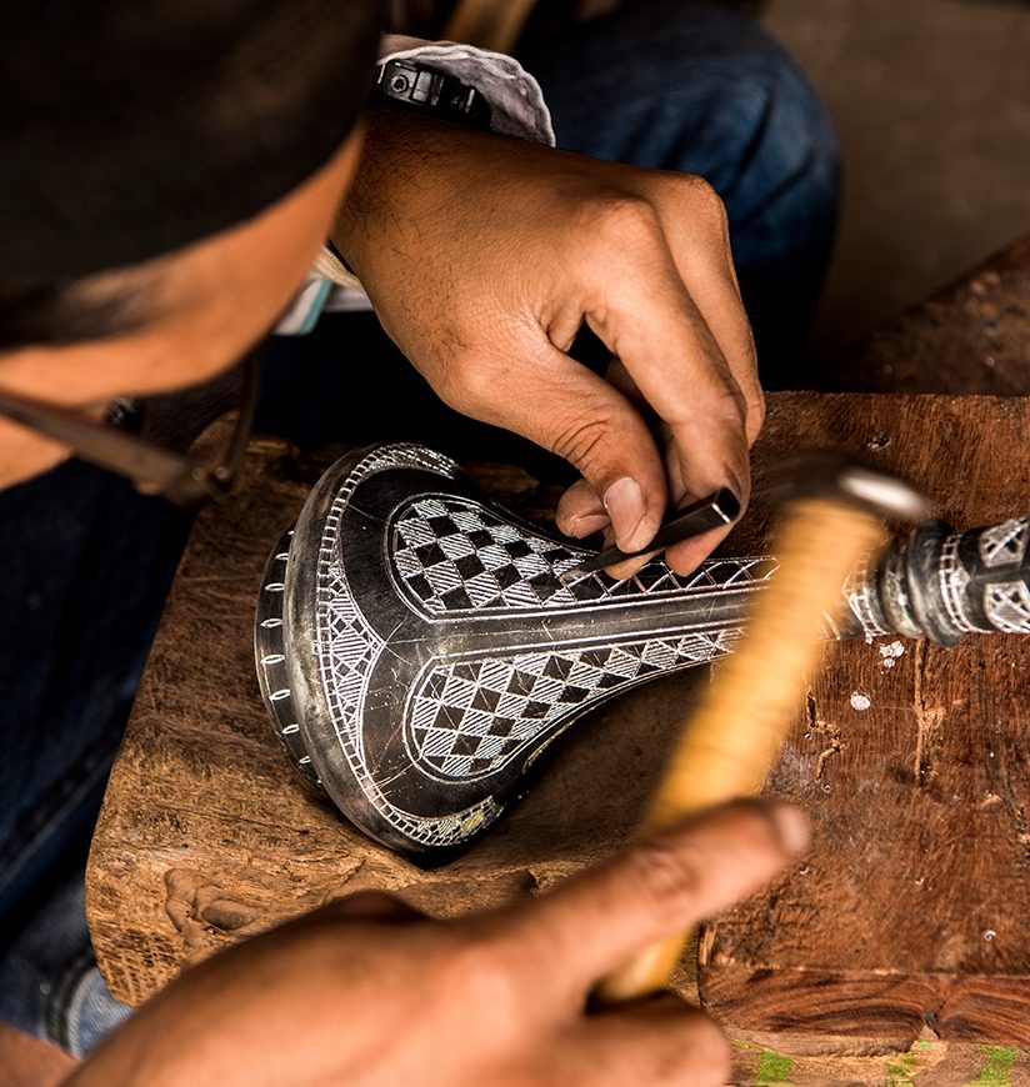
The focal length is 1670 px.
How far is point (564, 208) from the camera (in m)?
0.593
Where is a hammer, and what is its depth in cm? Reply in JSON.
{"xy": [769, 659], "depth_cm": 51.1}
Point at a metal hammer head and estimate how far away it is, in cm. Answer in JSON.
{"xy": [848, 485], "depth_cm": 53.4}
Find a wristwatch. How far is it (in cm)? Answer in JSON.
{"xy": [430, 93], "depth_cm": 67.2}
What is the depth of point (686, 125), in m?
0.825
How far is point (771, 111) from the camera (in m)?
0.832
